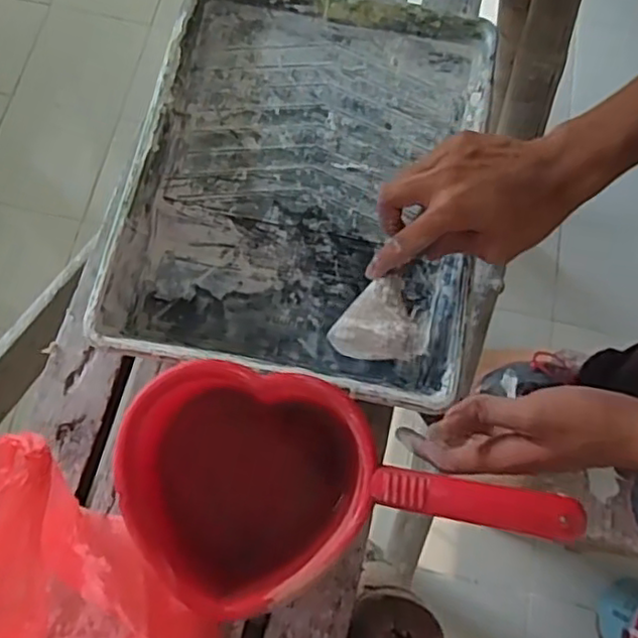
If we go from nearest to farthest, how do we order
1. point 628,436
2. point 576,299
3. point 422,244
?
point 628,436 < point 422,244 < point 576,299

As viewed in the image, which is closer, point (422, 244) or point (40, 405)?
point (422, 244)

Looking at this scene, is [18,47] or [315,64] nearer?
[315,64]

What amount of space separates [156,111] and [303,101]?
0.427 ft

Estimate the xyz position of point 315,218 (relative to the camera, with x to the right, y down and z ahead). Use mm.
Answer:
(-2, -90, 548)

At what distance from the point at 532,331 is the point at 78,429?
1.27 meters

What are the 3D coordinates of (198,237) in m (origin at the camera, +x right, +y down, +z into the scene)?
(-0.105, -0.074, 0.557)

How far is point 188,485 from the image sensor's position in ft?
1.79

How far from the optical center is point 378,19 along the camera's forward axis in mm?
548

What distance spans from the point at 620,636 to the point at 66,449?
1.26 m

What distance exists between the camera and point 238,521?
1.784 ft

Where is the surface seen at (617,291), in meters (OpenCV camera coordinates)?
(0.747, -0.080, 1.622)

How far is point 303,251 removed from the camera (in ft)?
1.82

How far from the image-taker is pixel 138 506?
41.7 centimetres

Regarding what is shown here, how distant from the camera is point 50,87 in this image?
6.006ft

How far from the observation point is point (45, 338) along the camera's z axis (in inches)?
29.38

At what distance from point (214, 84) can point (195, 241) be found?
143 mm

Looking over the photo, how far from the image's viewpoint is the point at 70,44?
1.78m

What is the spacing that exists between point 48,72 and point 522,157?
1.78m

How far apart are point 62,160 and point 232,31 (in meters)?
1.59

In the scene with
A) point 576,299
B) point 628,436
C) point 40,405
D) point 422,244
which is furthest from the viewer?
point 576,299

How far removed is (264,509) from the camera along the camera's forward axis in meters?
0.55

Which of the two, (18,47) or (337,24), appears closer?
(337,24)
